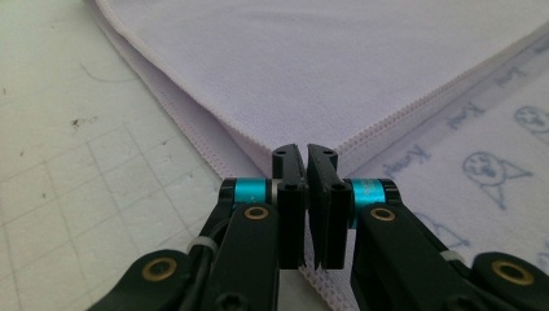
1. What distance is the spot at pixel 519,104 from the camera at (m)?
0.164
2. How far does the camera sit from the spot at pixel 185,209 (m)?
0.121
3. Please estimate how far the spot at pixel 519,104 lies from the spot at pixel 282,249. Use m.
0.175
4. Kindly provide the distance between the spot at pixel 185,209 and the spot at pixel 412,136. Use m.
0.116
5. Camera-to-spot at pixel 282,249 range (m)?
0.081
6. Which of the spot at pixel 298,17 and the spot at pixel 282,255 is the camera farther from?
spot at pixel 298,17
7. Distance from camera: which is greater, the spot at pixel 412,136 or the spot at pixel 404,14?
spot at pixel 404,14
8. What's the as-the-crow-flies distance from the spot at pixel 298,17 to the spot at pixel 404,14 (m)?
0.088
